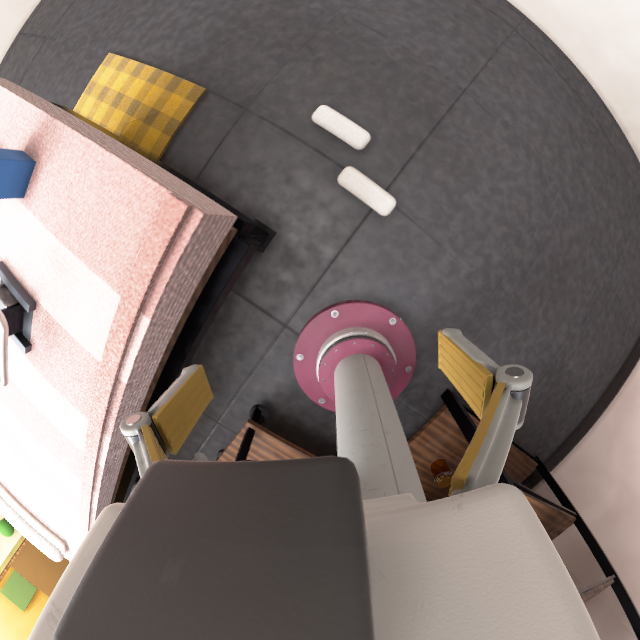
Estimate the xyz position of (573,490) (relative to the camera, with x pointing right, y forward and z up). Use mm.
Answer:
(1524, 1053, -1025)

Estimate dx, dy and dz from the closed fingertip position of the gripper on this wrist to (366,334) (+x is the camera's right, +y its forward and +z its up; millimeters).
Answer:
(162, 833, -22)

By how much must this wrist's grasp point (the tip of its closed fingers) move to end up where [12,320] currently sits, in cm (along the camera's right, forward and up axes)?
(-49.3, 10.8, 2.7)

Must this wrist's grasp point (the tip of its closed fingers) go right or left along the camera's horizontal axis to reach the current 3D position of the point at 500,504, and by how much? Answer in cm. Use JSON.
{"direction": "right", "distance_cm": 3.2}

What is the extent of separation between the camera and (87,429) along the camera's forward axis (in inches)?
13.85

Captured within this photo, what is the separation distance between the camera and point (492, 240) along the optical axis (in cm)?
98.0

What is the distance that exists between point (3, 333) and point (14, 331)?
118 millimetres

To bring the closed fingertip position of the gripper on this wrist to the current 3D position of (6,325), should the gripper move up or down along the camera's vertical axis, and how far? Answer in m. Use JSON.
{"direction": "up", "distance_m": 0.021}

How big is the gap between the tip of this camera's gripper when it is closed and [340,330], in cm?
88.9

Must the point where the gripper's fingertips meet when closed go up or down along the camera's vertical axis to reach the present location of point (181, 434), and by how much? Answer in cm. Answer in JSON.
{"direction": "down", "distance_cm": 3.2}

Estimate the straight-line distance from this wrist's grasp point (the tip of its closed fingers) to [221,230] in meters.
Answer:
0.264

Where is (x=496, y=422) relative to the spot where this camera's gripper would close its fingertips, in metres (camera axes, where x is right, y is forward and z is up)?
(0.059, -0.091, -0.006)

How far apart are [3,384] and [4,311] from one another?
11.1 centimetres

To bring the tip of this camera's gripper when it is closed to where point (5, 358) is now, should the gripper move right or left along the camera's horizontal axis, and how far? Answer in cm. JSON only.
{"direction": "left", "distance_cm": 44.3}

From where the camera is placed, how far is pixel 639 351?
41.14 inches

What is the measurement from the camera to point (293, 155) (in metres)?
0.911

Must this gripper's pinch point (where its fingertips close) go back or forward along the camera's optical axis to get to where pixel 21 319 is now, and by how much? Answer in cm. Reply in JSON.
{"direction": "forward", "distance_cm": 13.1}

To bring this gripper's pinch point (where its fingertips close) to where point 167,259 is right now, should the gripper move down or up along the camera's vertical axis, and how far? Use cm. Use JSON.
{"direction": "up", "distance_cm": 9.3}

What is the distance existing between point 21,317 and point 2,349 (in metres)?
0.106

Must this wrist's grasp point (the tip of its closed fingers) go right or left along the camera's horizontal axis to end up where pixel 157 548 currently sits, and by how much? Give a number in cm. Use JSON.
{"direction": "left", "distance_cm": 1.7}
